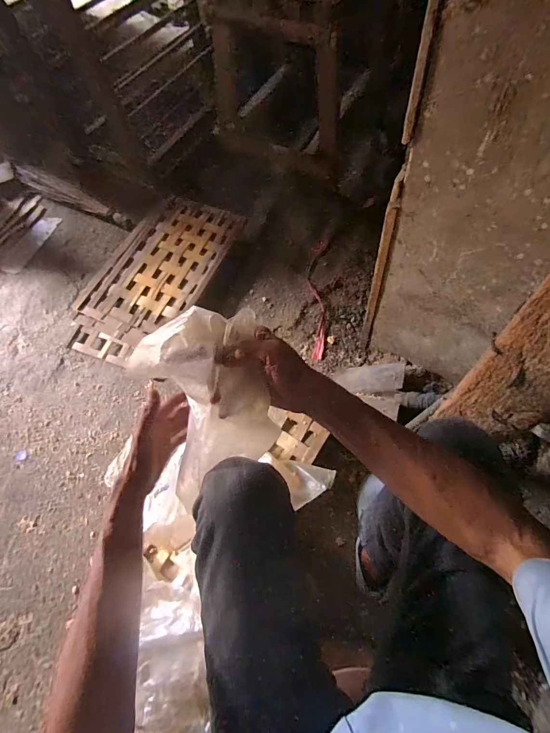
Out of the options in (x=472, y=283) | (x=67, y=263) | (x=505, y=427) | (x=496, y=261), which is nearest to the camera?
(x=505, y=427)

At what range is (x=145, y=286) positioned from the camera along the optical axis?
45.06 inches

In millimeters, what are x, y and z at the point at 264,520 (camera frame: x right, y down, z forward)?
(-12, 176, 398)

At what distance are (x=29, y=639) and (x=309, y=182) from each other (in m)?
1.544

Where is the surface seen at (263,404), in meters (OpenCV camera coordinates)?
(-0.013, 0.044, 0.406)

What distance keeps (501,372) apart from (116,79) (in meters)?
1.510

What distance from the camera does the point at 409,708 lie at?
33.8 cm

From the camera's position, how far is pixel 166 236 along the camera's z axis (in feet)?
3.972

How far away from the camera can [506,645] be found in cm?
36.0

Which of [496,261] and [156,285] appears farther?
[156,285]

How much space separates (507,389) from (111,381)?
3.399ft

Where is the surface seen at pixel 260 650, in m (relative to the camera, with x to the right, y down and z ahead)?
(-0.015, 0.296, 0.362)

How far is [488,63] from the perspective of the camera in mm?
400

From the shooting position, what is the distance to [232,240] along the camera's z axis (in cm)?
121.3

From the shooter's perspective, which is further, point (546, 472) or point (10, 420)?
point (10, 420)

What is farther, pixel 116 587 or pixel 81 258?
pixel 81 258

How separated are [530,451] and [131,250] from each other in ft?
4.435

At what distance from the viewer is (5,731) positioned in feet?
2.472

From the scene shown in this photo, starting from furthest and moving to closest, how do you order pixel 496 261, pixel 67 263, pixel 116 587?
pixel 67 263 → pixel 496 261 → pixel 116 587

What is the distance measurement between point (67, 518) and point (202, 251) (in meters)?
0.905

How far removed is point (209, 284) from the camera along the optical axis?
1157 millimetres

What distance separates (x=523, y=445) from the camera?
895mm

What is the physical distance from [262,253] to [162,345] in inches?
36.41
